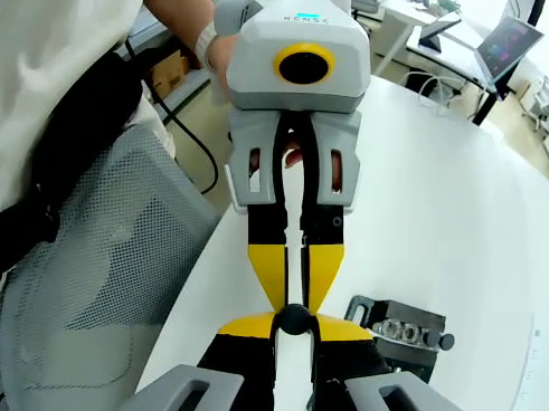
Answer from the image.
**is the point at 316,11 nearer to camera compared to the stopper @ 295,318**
yes

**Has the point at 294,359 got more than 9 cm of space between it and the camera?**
yes

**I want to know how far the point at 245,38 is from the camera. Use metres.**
0.08 m

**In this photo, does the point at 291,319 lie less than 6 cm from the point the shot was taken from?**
no

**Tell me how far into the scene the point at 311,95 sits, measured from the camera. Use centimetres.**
11 cm

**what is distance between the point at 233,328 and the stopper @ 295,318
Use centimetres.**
4 cm

